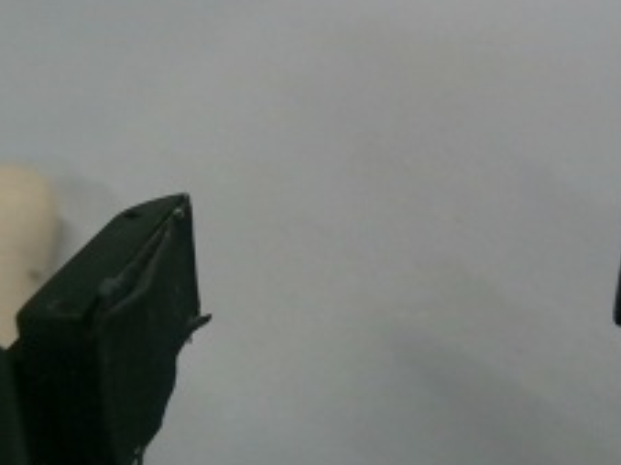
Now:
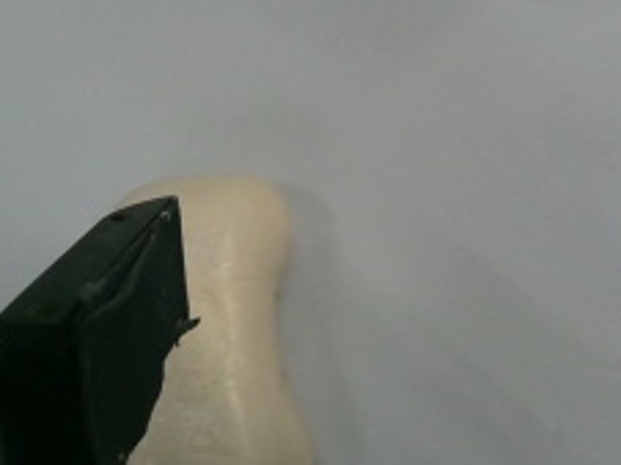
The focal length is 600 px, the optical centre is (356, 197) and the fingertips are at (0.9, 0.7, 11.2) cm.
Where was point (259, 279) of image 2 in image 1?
[0, 253]
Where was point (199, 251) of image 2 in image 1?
out of view
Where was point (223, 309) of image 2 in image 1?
out of view
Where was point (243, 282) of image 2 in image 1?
out of view
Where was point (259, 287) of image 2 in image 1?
[0, 261]
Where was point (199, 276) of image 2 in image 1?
out of view
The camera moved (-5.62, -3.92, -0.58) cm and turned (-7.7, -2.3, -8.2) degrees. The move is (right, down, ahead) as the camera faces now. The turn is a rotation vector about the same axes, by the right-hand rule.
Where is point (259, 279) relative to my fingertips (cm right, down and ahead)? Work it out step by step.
Same point in image 1: (0, 253)
Lens distortion: small
With the camera's turn undone = (0, 253) rotated by (7.7, 2.3, 8.2) degrees = (33, 124)
Parallax in x = 33 − 259 = -226 px
Pixels from centre = 33 − 356 = -323 px
Depth = (focal length × move right − pixels from centre × move ahead) ÷ parallax = (600 × (-5.62) − (-323) × (-0.58)) ÷ (-226) = (-3372 − 187.34) ÷ (-226) = -3559.34 ÷ (-226) = 15.7 cm
Right of the camera = (x − centre x) × depth ÷ focal length = (259 − 356) × 15.7 ÷ 600 = -2.5 cm
Down from the camera = (y − centre y) × depth ÷ focal length = (279 − 197) × 15.7 ÷ 600 = 2.1 cm
Offset = (right, down, depth) − fingertips = (-2.5, 2.1, 15.7) − (0.9, 0.7, 11.2) = (-3.4, 1.4, 4.5) cm
Would closing now pinch that exact spot? no
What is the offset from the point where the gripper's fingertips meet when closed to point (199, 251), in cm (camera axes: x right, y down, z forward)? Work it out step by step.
Same point in image 1: out of view, so can't triangulate
Estimated depth ≈ 15.1 cm
Right of the camera = (x − centre x) × depth ÷ focal length = (199 − 356) × 15.1 ÷ 600 = -4.0 cm
Down from the camera = (y − centre y) × depth ÷ focal length = (251 − 197) × 15.1 ÷ 600 = 1.4 cm
Offset = (right, down, depth) − fingertips = (-4.0, 1.4, 15.1) − (0.9, 0.7, 11.2) = (-4.9, 0.7, 3.9) cm
Would closing now pinch that exact spot? no
